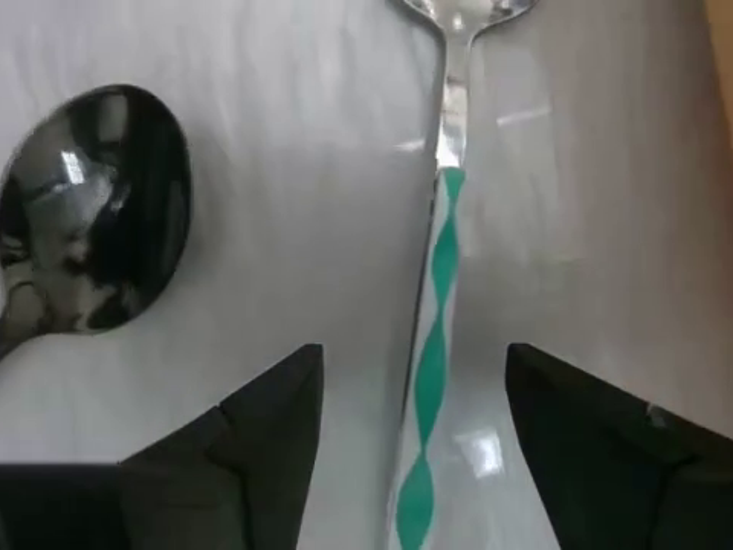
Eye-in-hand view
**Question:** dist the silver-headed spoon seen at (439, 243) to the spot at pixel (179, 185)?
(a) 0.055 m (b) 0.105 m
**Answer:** a

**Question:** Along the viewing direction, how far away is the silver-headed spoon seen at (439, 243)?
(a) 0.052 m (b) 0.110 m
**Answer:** b

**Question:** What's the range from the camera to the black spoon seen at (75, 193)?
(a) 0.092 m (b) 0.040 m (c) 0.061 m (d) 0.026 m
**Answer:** a

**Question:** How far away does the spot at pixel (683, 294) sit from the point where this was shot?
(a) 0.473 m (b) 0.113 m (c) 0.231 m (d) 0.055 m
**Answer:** b

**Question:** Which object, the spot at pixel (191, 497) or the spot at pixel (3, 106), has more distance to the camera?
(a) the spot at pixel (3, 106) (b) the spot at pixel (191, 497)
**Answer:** a

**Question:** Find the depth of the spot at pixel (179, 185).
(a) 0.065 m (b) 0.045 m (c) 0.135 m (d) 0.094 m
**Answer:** d

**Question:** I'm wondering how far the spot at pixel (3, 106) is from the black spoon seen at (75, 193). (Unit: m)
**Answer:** 0.031 m

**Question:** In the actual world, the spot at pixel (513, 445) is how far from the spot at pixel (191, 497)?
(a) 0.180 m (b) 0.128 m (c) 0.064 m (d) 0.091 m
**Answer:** d

